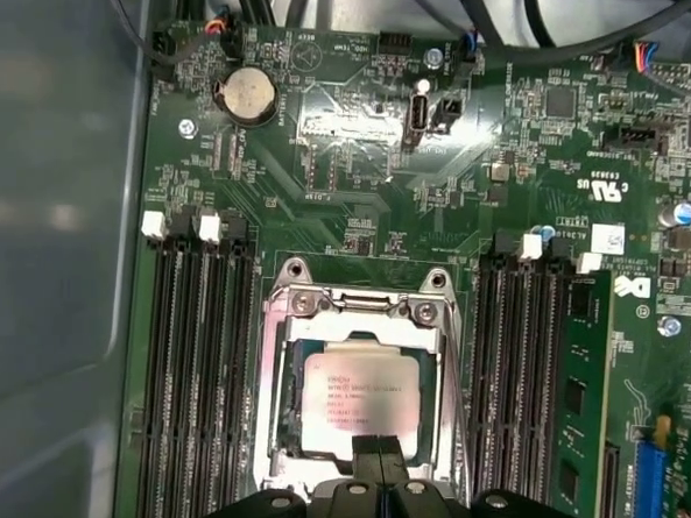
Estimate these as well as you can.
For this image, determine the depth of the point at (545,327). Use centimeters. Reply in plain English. In this image, the depth of the point at (545,327) is roughly 17.5cm.
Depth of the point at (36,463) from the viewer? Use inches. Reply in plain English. The point at (36,463) lies at roughly 5.3in from the camera.
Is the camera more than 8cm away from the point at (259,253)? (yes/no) yes
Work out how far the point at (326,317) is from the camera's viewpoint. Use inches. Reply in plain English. Relative to the camera, the point at (326,317) sits at a depth of 6.8in.
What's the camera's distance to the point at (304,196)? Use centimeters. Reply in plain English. The z-distance from the camera to the point at (304,196) is 18.1cm.
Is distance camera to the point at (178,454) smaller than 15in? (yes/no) yes
